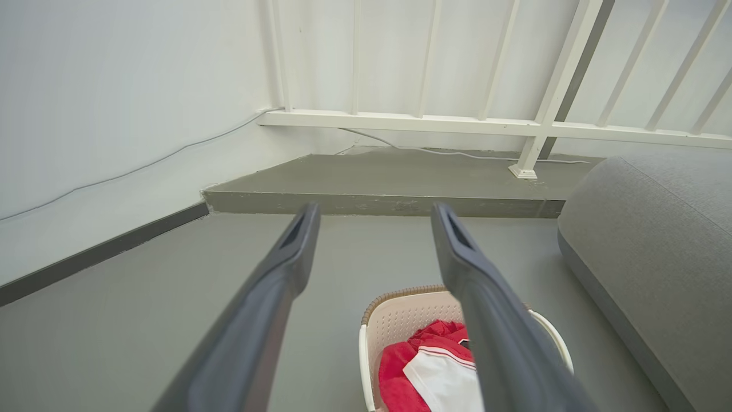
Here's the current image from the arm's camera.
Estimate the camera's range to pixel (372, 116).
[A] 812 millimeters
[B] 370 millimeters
A
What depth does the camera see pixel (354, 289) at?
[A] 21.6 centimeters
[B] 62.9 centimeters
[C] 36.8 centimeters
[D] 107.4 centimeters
B
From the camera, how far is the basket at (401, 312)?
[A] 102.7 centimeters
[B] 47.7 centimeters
B
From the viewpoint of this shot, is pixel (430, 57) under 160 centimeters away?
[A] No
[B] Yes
B
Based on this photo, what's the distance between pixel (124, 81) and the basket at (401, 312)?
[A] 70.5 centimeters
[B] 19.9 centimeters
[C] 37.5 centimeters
A
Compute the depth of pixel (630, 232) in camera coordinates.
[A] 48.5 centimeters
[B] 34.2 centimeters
A
